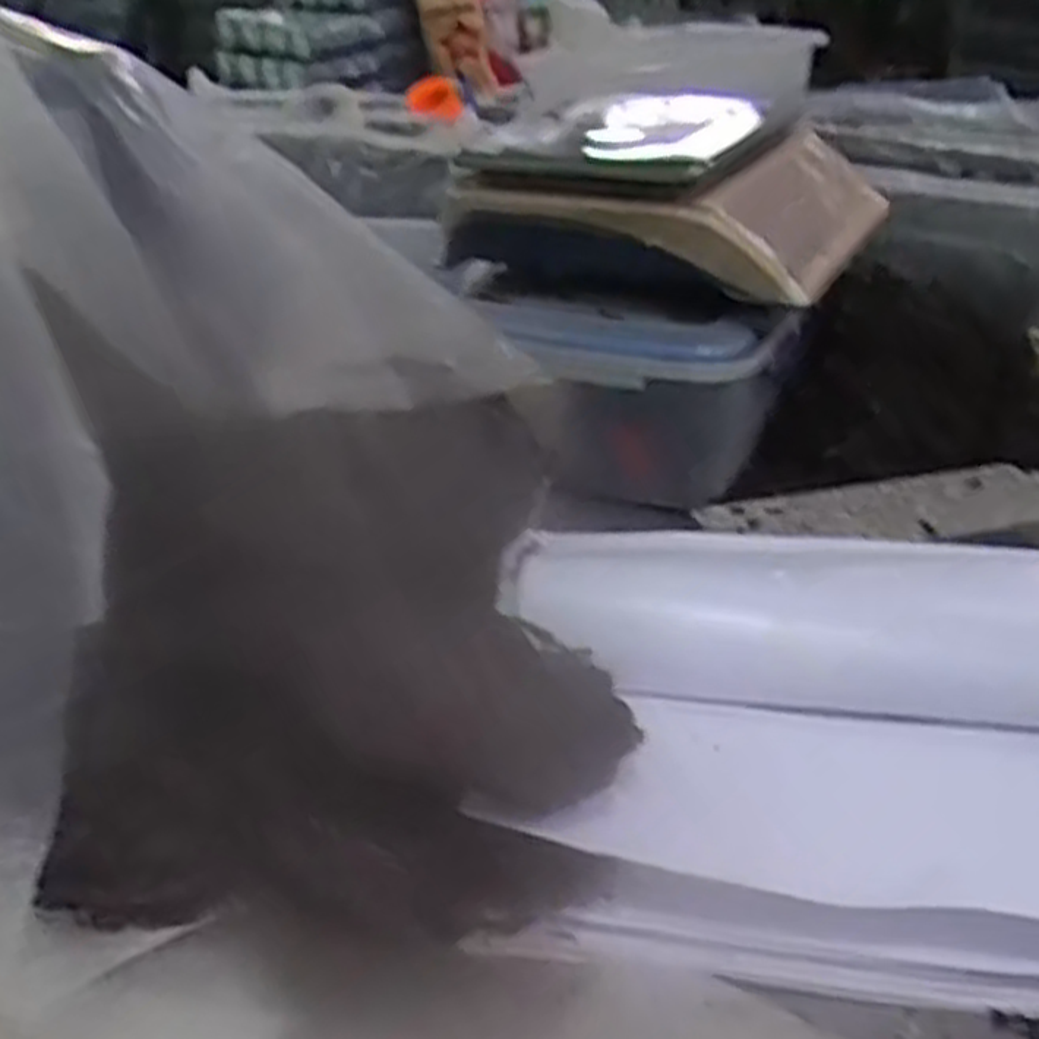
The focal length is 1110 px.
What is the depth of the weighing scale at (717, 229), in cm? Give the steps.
Edges: (447, 253), (875, 188)
Actual size ≈ 41.3 cm
Size in pixels = √((875 − 447)² + (253 − 188)²) = 433 px
Depth = focal length × actual size / size in pixels = 1110 × 41.3 / 433 = 105.9 cm
